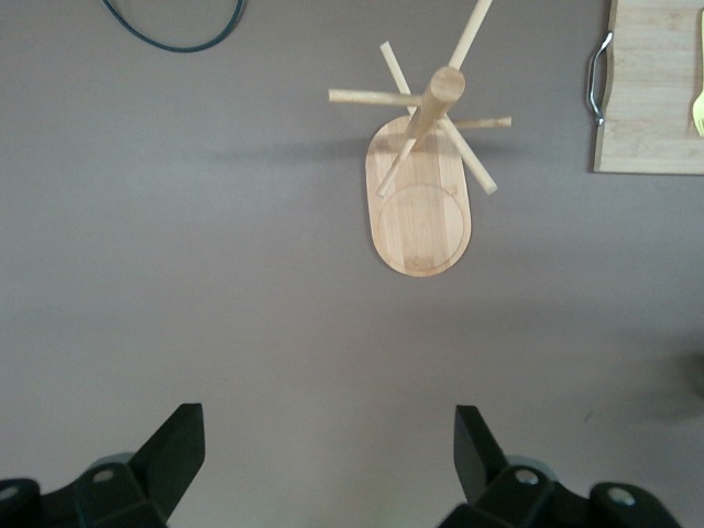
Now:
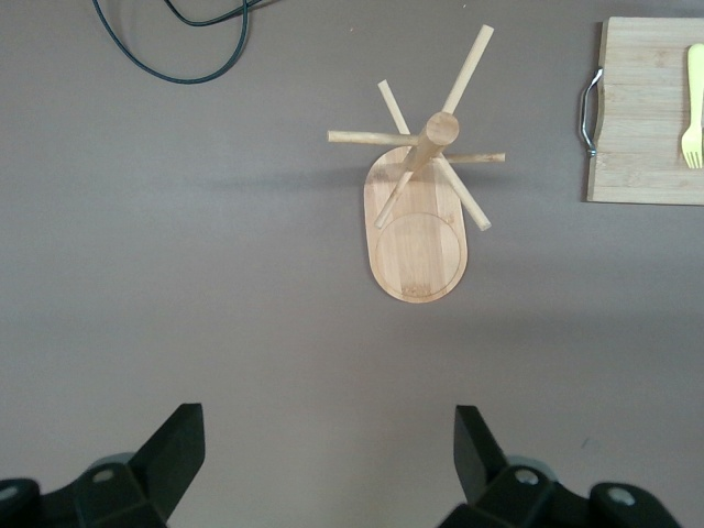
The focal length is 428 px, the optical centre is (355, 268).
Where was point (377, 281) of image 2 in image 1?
[379, 253]
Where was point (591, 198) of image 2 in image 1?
[598, 168]
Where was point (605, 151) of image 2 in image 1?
[613, 119]
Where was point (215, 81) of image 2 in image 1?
[212, 49]
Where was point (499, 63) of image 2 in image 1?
[505, 28]
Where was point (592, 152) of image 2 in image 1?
[600, 120]
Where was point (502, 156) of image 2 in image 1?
[508, 121]
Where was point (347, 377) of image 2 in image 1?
[349, 352]
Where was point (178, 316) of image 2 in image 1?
[179, 291]
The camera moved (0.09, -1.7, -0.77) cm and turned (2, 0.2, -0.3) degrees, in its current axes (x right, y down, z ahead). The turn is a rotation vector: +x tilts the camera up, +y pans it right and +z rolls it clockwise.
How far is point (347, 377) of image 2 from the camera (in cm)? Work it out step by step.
In image 1: (349, 352)
Lens distortion: small
Corrected for the turn = (349, 352) rotated by (-2, -0.2, 0.3) degrees = (347, 368)
Shift in y = 368 - 377 = -9 px, too small to triangulate
Depth ≈ 63.0 cm
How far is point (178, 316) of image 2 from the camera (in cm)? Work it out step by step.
In image 1: (179, 291)
Lens distortion: small
Corrected for the turn = (179, 291) rotated by (-2, -0.2, 0.3) degrees = (177, 305)
Shift in y = 305 - 316 = -11 px
Pixels from centre = 305 - 268 = 37 px
Depth = (focal length · move down - pixels from centre · move ahead) / shift = (428 · (-1.7) - 37 · (-0.77)) / (-11) = (-727.6 - (-28.49)) / (-11) = -699.11 / (-11) = 63.6 cm
